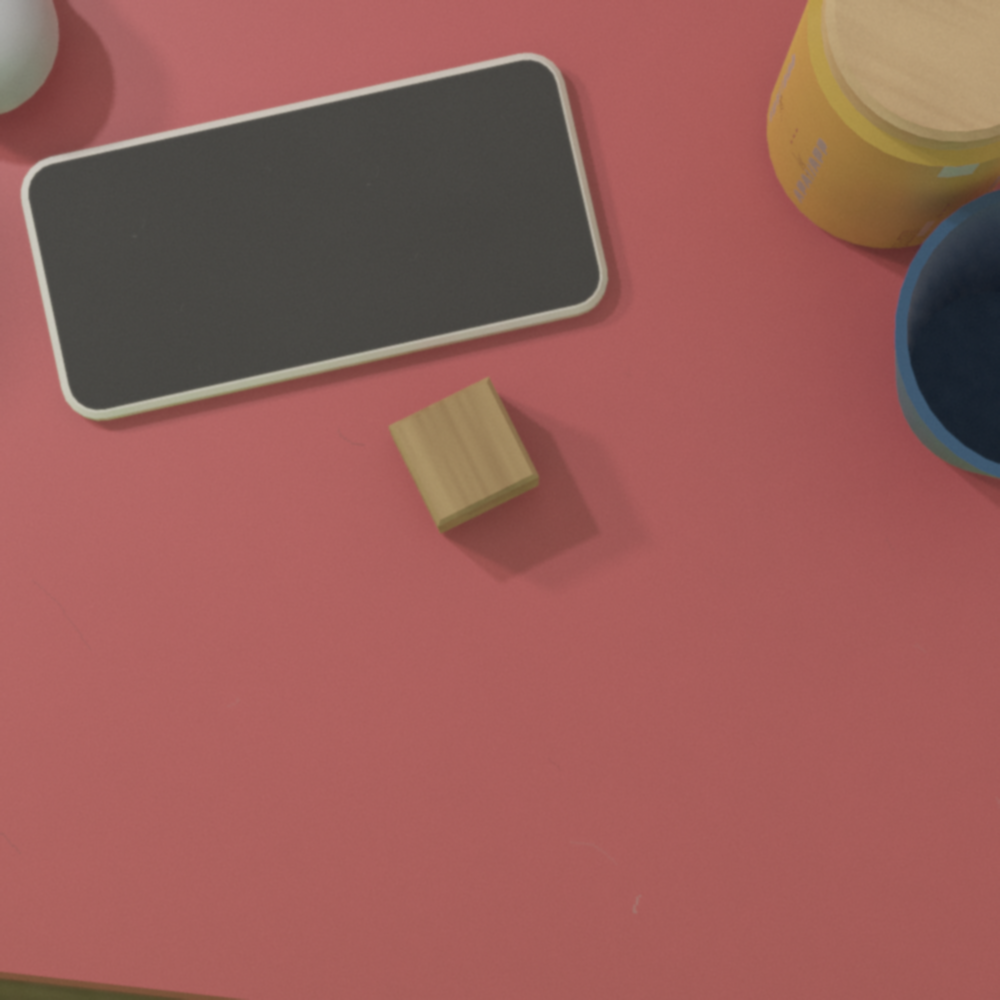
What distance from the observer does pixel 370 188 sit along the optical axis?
0.915 meters

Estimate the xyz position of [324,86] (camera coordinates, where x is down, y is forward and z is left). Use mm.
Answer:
(-113, 926, 48)

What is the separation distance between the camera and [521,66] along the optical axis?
91.8 centimetres

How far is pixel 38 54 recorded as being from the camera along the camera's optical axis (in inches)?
35.20

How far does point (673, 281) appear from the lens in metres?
0.921

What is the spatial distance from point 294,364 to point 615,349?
0.087m

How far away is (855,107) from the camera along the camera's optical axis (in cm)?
78.5

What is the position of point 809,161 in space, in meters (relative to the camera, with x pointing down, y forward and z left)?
(-0.086, 0.860, -0.079)

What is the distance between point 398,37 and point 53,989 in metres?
0.905

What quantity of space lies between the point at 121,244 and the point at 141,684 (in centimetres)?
11.9

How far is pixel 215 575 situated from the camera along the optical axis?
915 mm

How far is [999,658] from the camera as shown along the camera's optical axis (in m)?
0.913

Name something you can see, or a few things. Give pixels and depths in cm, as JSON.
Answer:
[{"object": "block", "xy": [464, 455], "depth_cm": 88.8}]

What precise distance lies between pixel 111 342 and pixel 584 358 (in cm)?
12.8

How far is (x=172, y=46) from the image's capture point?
927 millimetres
